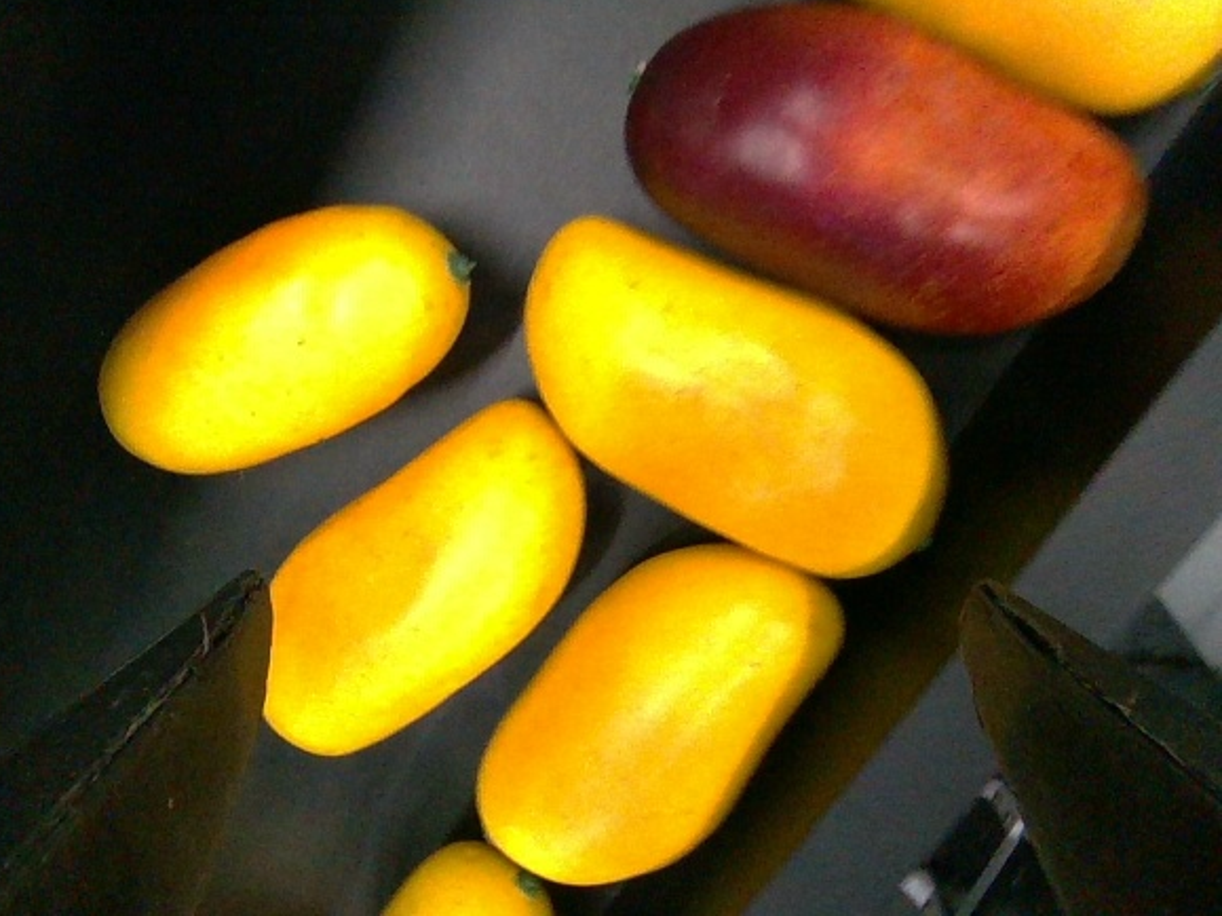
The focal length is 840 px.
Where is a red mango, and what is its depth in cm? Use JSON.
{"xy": [885, 165], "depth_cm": 17.4}
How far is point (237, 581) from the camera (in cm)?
10.2
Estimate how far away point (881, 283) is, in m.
0.186
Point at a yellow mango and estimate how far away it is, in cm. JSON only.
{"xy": [657, 714], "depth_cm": 21.8}
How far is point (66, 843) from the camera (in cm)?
6.3
